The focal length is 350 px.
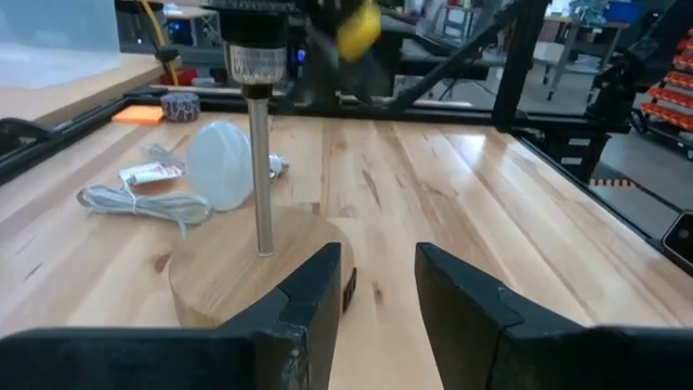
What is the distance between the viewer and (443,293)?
0.08 meters

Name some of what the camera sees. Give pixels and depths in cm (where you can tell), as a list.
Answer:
- small clear bag (158, 154)
- black socket (258, 49): 18.6 cm
- lightbulb (220, 163): 36.3 cm
- white cable (146, 204)

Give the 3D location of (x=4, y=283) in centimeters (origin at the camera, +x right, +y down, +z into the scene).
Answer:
(-26.9, 6.6, 27.1)

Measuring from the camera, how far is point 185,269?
0.833ft

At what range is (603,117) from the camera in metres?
0.73

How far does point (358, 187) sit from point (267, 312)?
0.39 metres

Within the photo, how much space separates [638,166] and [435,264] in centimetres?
372.4

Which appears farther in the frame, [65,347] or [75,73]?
[75,73]

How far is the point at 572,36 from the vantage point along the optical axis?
14.773 feet

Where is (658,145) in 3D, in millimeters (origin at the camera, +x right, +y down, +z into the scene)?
(3068, -520, 3438)

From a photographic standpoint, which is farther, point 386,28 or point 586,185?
point 386,28

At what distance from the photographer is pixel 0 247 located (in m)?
0.30

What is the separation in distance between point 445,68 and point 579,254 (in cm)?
43.7

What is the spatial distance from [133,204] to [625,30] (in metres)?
5.78

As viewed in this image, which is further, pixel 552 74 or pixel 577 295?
pixel 552 74

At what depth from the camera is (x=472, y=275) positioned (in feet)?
0.27

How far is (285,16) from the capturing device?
0.18 meters

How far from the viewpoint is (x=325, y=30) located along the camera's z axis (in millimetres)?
288
